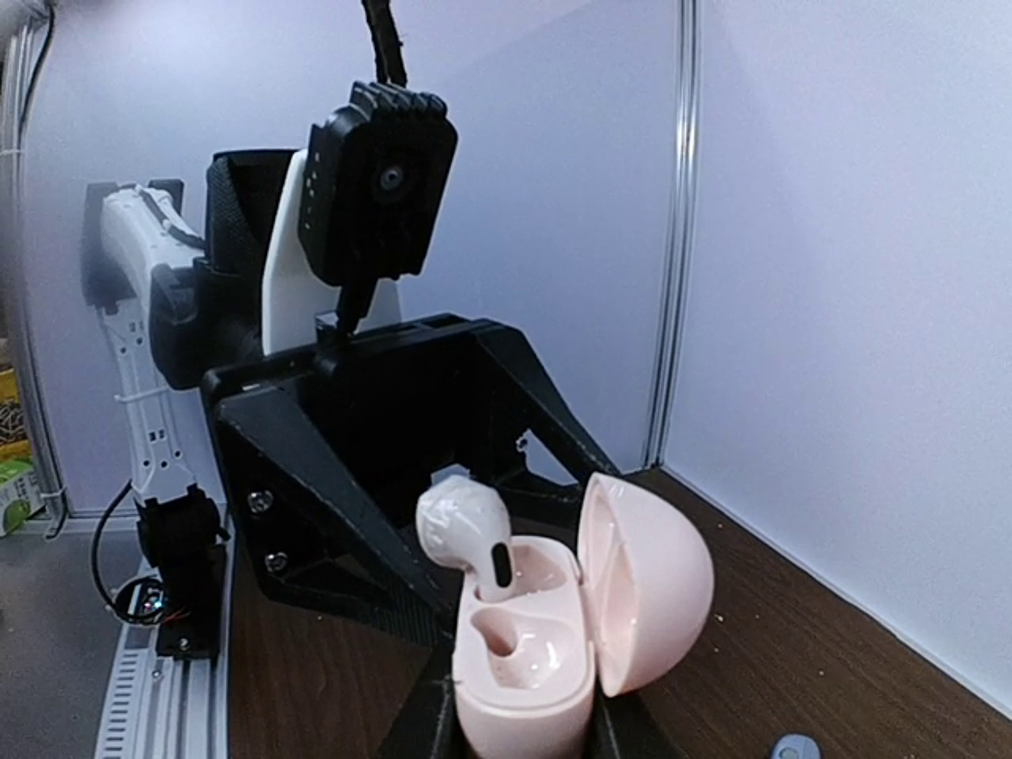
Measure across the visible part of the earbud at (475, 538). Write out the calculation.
Real size ≈ 1.5 cm
Opposite edges: (420, 542), (509, 536)
Apparent size = sqrt((509 - 420)^2 + (542 - 536)^2) = 89 px
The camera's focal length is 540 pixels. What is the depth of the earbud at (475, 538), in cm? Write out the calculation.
Distance = focal length * real size / apparent size = 540 * 1.5 / 89 = 9.1 cm
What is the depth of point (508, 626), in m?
0.08
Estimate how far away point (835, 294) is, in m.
0.60
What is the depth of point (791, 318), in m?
0.67
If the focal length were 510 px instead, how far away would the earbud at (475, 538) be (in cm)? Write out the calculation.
Distance = focal length * real size / apparent size = 510 * 1.5 / 89 = 8.6 cm
